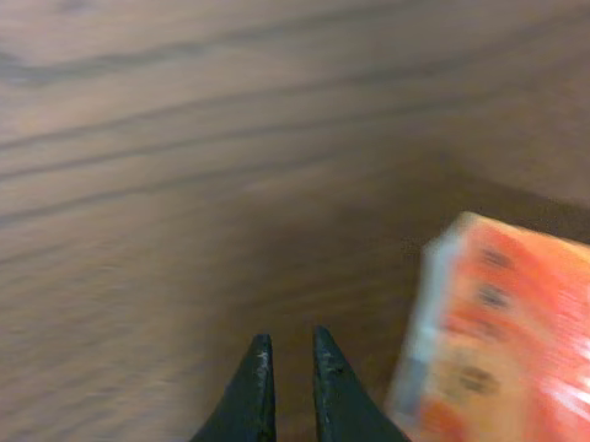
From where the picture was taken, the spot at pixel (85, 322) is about 12 cm away.
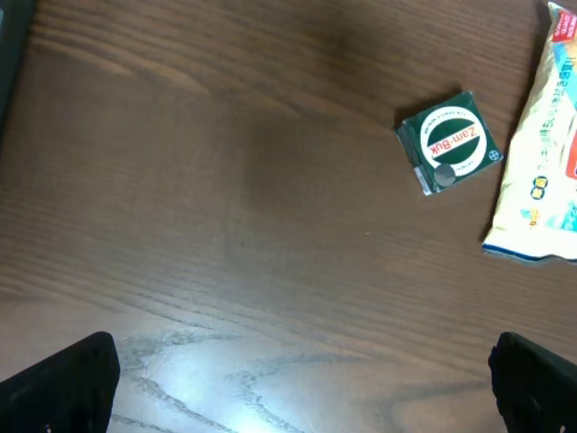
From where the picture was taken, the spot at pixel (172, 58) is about 31 cm away.
